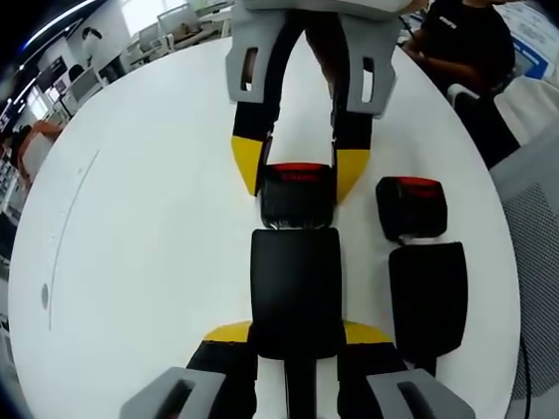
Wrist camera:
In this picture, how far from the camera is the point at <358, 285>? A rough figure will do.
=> 13 cm
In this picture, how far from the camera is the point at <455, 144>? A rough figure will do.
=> 18 cm
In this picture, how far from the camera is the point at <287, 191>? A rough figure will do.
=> 14 cm
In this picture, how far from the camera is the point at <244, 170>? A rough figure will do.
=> 14 cm
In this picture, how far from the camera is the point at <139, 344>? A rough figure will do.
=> 11 cm
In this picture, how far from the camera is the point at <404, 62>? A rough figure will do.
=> 29 cm
